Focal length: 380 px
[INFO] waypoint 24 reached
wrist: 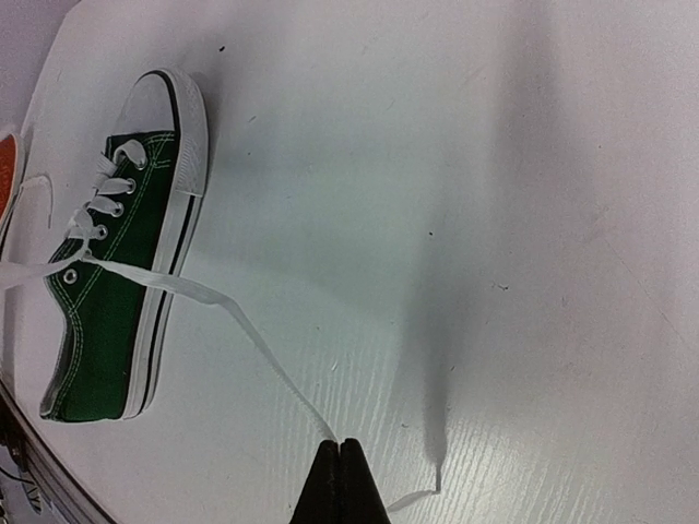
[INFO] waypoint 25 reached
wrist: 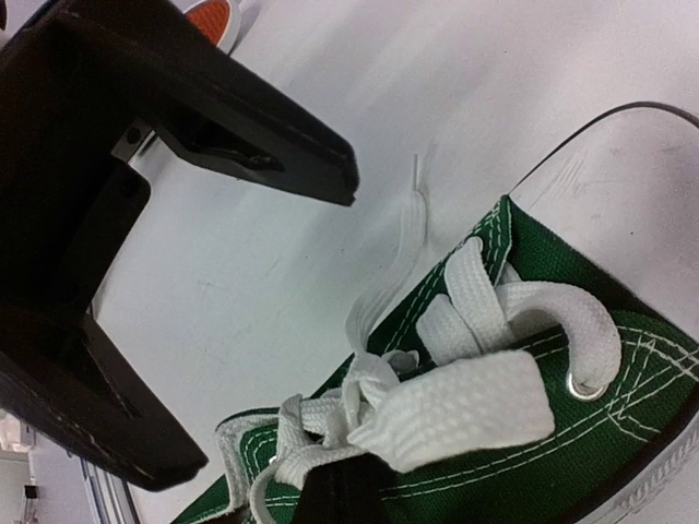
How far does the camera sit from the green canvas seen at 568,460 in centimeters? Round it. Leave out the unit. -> 7
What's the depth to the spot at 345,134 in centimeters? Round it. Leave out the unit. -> 21
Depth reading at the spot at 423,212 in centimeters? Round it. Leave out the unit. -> 16
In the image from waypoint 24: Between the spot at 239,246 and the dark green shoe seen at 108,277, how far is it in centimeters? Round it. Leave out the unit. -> 9
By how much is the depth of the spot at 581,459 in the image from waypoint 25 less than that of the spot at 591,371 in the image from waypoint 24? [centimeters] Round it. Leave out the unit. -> 6
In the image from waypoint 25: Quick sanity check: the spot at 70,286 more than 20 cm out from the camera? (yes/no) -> no
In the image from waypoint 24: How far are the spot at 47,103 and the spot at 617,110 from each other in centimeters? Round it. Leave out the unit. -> 69
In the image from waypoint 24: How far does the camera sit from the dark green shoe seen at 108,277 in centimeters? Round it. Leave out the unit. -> 20
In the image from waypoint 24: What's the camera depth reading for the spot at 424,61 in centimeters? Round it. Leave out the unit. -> 17
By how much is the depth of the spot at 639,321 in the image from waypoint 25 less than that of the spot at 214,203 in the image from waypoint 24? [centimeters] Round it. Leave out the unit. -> 16
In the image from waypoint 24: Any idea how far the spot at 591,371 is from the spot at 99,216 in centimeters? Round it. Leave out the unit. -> 28
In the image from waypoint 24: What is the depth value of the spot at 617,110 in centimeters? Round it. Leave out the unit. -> 13
